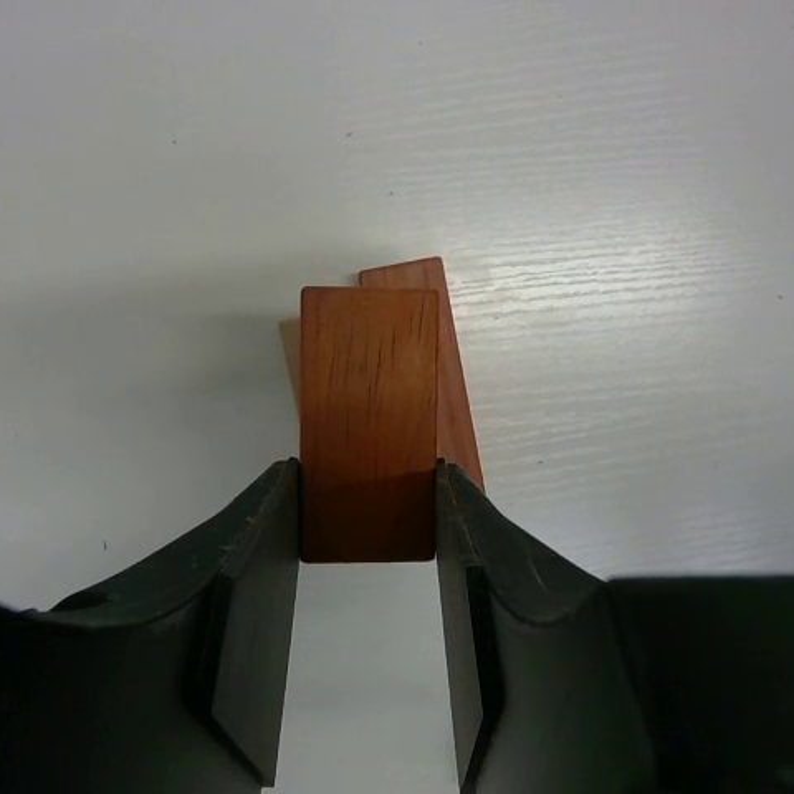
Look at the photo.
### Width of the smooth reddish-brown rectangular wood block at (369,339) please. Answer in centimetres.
2.9 centimetres.

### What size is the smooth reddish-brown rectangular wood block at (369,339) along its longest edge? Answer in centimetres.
5.9 centimetres.

